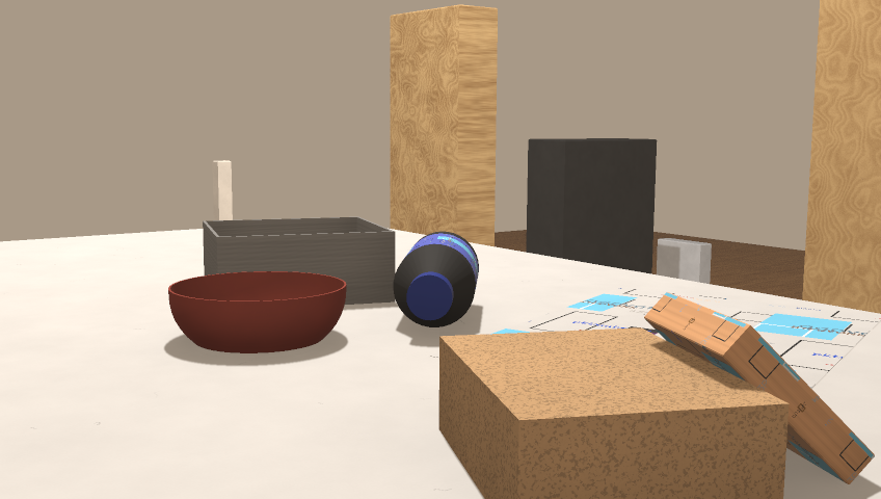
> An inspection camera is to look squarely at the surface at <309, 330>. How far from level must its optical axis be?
27°.
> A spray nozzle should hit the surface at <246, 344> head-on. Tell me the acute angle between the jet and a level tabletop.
39°.
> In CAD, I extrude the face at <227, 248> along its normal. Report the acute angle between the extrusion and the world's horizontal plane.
0°.
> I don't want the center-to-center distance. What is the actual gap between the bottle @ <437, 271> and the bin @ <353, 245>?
0.9 cm.
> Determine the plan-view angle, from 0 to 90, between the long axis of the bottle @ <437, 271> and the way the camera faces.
4°.
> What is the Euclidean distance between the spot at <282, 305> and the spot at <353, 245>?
17.2 cm.
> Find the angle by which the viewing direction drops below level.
8°.
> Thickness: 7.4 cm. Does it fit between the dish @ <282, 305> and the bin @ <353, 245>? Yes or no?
No.
